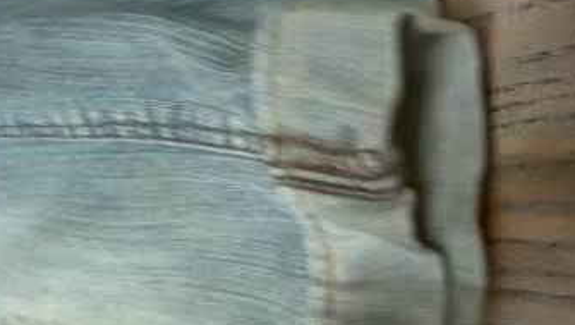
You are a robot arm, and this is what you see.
> Let me know the depth of the surface at (199,131). In centimeters, please. Digits only.
15.8
> What's the depth to the surface at (172,155) (centimeters)? Digits only.
16.6
> Tell me the distance from the camera to the surface at (309,279). In centimeters, please. Digits only.
15.0
> The surface at (36,200) vs the surface at (333,95), which is nearer the lens?
surface at (333,95)
> What's the z-distance of the surface at (2,308) from the camera (centimeters)? Digits only.
21.6
> Say whether the surface at (277,171) is located less than 6cm from the camera that shot this. (Y/N)
N
> Q: distance between the surface at (36,200) and the surface at (333,95) (centimeters)? Digits only.
12.3
